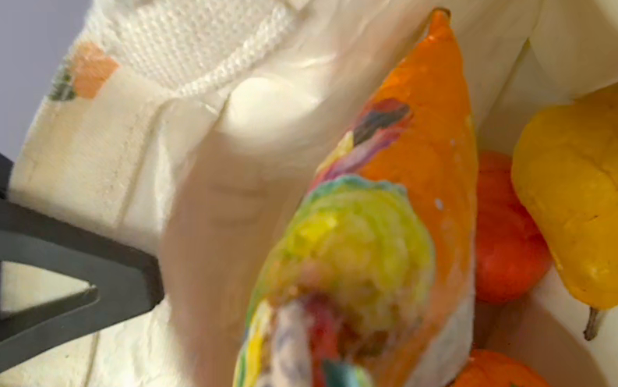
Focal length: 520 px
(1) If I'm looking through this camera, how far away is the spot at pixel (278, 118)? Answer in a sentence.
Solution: It's 0.133 metres away.
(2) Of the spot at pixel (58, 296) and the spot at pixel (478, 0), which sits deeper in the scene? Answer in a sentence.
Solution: The spot at pixel (478, 0) sits farther back.
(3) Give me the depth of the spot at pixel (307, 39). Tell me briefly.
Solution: Depth: 0.117 metres.
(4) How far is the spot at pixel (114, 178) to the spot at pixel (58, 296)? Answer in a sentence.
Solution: I'd say 0.032 metres.
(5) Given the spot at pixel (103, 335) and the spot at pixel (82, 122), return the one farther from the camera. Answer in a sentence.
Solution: The spot at pixel (103, 335) is deeper.
